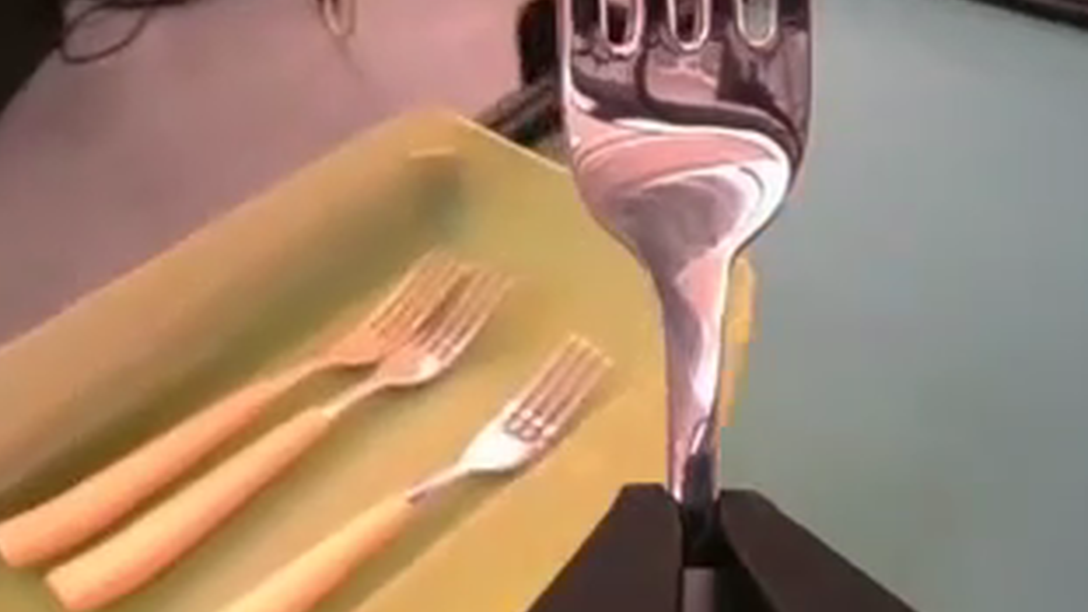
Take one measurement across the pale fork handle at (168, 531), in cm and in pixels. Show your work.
Physical size: about 10.8 cm
Edges: (63, 600), (330, 427)
Size in pixels = sqrt((330 - 63)^2 + (600 - 427)^2) = 318 px
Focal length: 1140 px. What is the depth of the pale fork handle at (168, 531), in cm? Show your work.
Depth = focal length * physical size / size in pixels = 1140 * 10.8 / 318 = 38.7 cm
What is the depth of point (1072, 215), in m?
0.474
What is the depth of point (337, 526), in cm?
40.0
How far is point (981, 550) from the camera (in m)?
0.362
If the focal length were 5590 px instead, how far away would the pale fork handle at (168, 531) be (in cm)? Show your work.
Depth = focal length * physical size / size in pixels = 5590 * 10.8 / 318 = 189.8 cm
